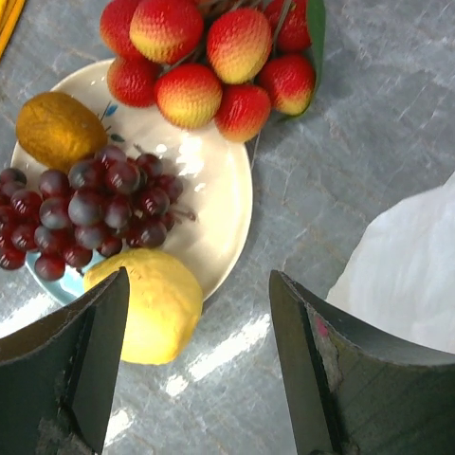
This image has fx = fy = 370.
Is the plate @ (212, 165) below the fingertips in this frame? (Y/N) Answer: N.
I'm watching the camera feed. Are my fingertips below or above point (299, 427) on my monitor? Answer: In the 2D image, the fingertips are above point (299, 427).
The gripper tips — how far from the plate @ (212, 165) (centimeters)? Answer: It's 14.1 centimeters.
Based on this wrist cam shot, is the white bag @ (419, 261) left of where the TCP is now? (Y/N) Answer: N.
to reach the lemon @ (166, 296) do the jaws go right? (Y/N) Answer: N.
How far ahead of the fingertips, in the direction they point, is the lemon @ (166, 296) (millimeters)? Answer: 36 millimeters more.
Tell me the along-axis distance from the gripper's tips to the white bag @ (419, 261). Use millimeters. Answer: Around 13 millimeters to go.
